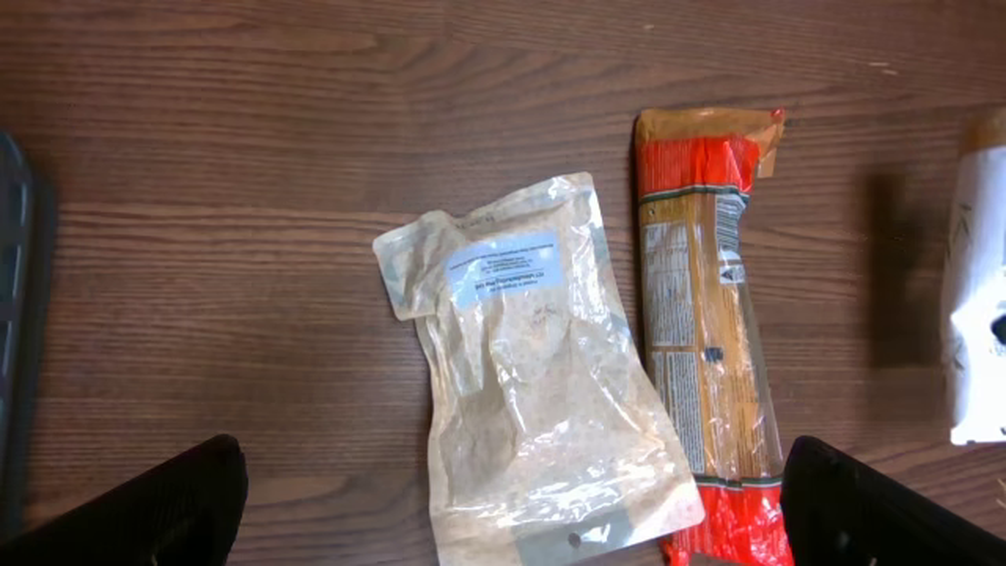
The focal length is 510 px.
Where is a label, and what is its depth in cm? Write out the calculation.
Pixel: (511, 264)
Endpoints: (497, 239), (509, 291)
Apparent size = sqrt((509 - 497)^2 + (291 - 239)^2) = 53 px
Actual size: about 3.2 cm
Depth = focal length * actual size / apparent size = 510 * 3.2 / 53 = 30.8 cm
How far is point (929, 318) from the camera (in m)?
0.401
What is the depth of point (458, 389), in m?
0.303
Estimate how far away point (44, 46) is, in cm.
30.3
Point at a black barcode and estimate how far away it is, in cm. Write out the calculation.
Pixel: (728, 202)
Endpoints: (730, 195), (730, 250)
Apparent size = 250 - 195 = 55 px
Actual size: about 3.4 cm
Depth = focal length * actual size / apparent size = 510 * 3.4 / 55 = 31.5 cm
